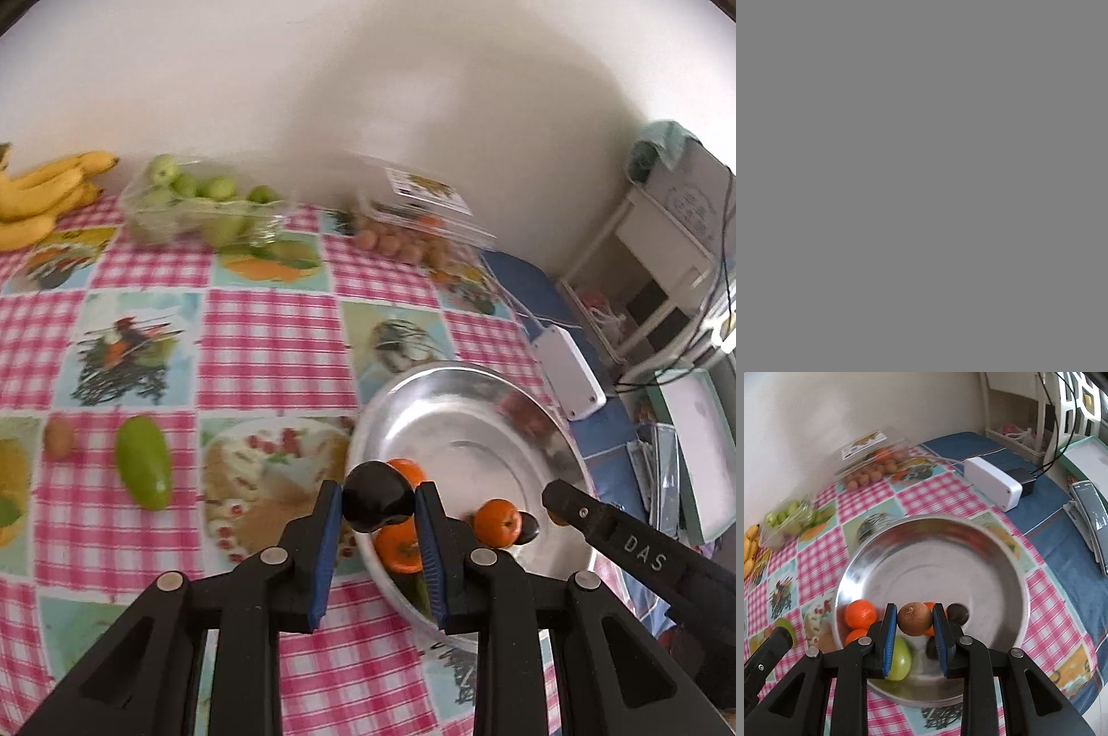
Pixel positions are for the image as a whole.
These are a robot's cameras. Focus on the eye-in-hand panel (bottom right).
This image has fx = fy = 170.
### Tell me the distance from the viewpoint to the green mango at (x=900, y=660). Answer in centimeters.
About 14 centimeters from the camera.

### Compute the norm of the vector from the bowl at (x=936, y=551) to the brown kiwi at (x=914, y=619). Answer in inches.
~5 inches

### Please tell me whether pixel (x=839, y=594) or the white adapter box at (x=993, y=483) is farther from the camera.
The white adapter box at (x=993, y=483) sits farther back.

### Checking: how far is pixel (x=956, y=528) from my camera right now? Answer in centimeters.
The camera is 22 centimeters from pixel (x=956, y=528).

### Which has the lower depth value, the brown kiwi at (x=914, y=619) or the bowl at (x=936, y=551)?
Looks like the brown kiwi.

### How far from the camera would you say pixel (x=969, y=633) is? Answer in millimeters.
I'd estimate 175 millimeters.

